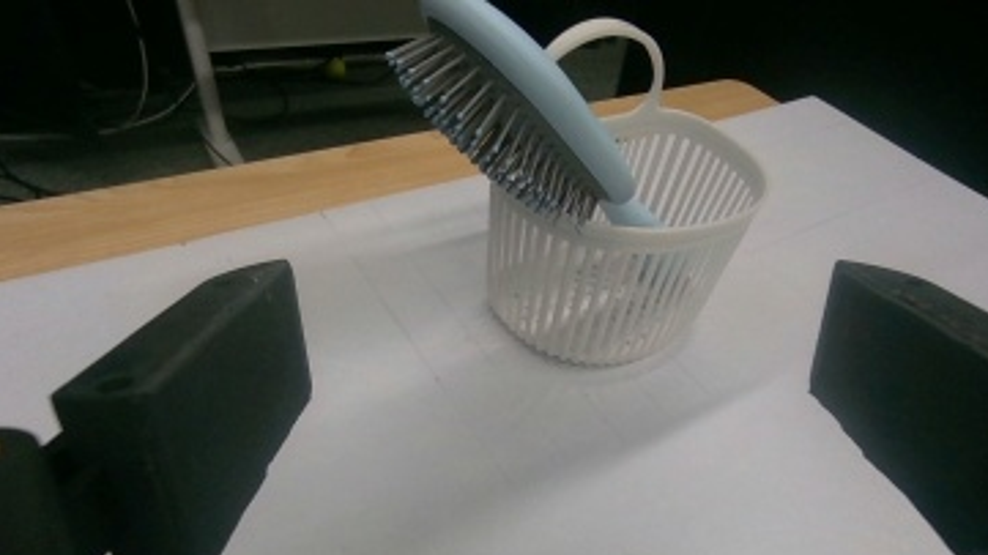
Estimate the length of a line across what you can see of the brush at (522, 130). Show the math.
True span ≈ 4.2 cm
Endpoints: (481, 172), (570, 83)
Apparent span = √((570 - 481)² + (172 - 83)²) = 126 px
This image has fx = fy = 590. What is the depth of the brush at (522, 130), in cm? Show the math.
Distance from the camera = focal length · true span / apparent span = 590 · 4.2 / 126 = 19.7 cm
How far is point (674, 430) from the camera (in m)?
0.291
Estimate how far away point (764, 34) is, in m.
0.875
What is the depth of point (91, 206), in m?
0.367
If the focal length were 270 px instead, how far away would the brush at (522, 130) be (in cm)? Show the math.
Distance from the camera = focal length · true span / apparent span = 270 · 4.2 / 126 = 9.0 cm
